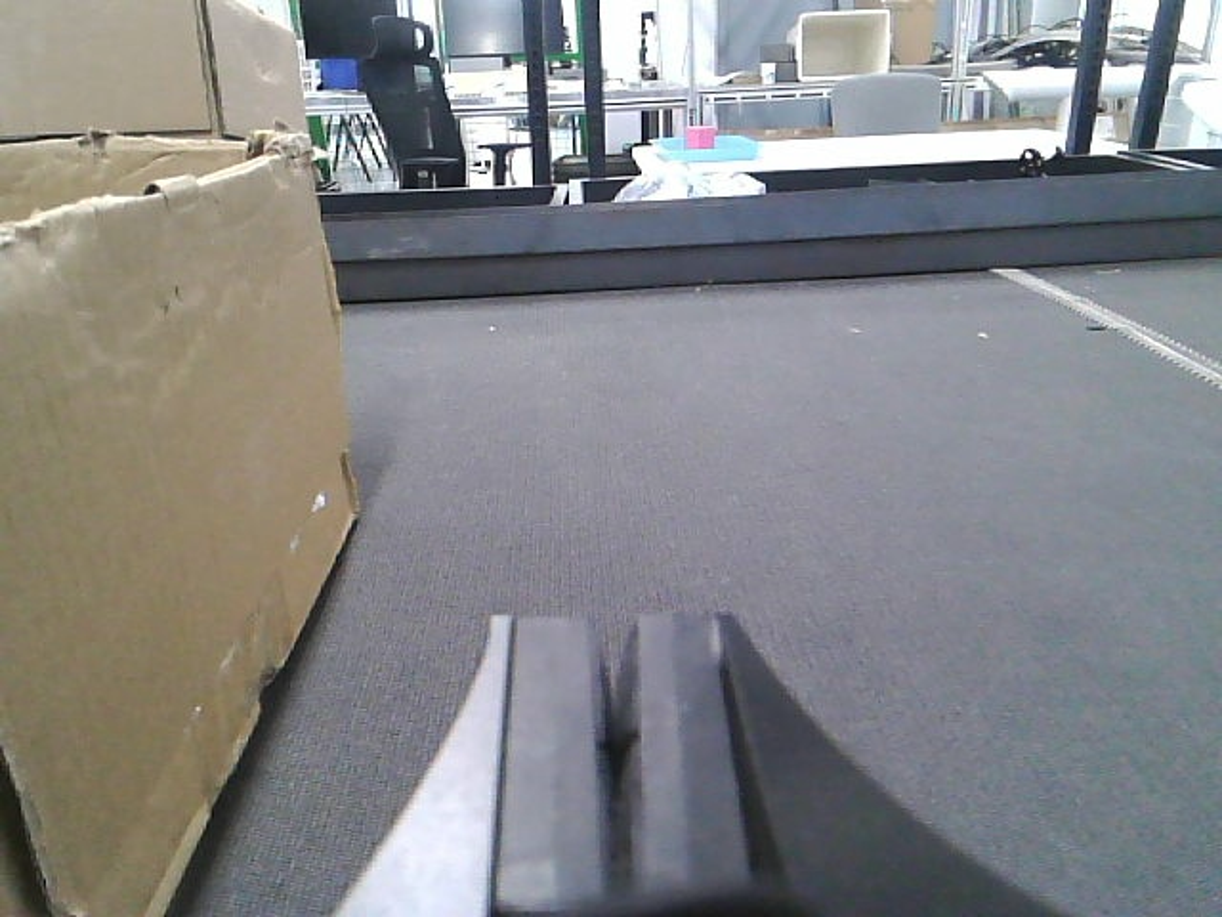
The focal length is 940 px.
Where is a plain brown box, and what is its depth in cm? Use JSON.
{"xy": [153, 497], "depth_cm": 27.6}
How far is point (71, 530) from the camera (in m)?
0.232
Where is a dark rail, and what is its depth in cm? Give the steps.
Pixel: (764, 220)
Edges: (773, 195), (777, 279)
Span in pixels = sqrt((777 - 773)^2 + (279 - 195)^2) = 84 px
True span: about 8.4 cm
Depth = focal length * true span / span in pixels = 940 * 8.4 / 84 = 94.0 cm
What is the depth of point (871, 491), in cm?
50.5
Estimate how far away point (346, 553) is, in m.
0.476
